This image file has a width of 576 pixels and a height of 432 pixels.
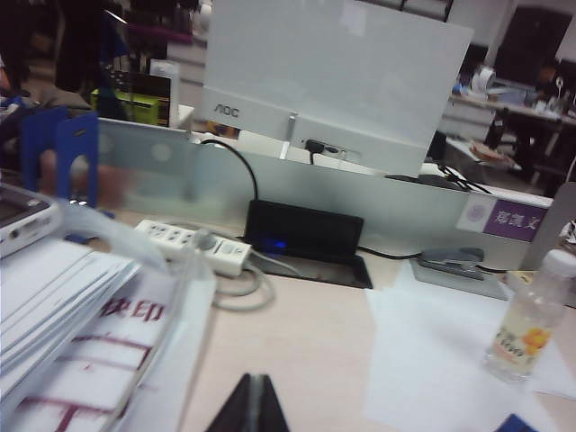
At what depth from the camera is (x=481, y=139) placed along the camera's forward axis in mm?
4403

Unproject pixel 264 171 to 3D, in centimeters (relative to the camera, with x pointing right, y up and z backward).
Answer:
(-6.1, 8.8, -78.8)

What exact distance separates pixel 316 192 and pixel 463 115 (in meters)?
3.996

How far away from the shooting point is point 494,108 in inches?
167.80

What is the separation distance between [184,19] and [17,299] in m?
3.993

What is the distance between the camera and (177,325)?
526 mm

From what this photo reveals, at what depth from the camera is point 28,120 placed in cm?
60.9

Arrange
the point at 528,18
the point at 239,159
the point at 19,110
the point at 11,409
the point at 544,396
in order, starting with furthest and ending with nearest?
the point at 528,18 → the point at 19,110 → the point at 239,159 → the point at 544,396 → the point at 11,409

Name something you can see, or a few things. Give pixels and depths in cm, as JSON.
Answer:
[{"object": "white power strip", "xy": [194, 244], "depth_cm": 66.3}, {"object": "bottle", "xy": [527, 322], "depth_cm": 55.7}, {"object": "black flat box", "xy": [304, 233], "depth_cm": 79.7}]

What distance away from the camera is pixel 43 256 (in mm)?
506

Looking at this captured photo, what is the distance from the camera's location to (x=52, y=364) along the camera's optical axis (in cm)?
43.0

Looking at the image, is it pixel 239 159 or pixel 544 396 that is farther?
pixel 239 159

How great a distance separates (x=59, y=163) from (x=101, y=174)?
6.04 inches

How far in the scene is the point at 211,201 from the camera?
0.817 meters

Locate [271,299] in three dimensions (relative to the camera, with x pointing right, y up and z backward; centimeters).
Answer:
(-3.9, -13.2, -65.5)

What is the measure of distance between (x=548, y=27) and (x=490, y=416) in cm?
534.2

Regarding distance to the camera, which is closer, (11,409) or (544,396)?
(11,409)

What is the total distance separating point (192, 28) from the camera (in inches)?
152.12
